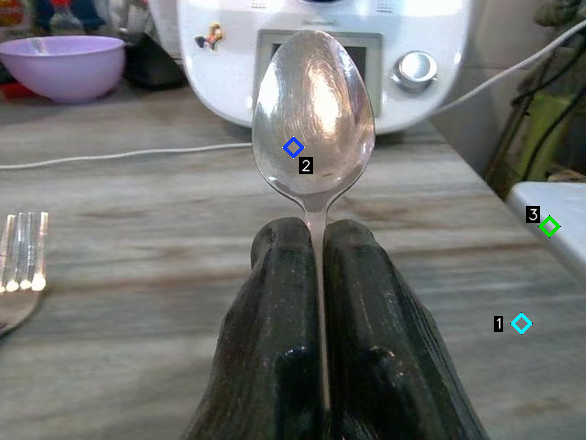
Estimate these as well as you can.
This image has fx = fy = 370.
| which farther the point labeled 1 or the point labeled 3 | the point labeled 3 |
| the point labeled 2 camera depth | 0.12 m |
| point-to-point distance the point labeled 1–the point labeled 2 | 0.15 m |
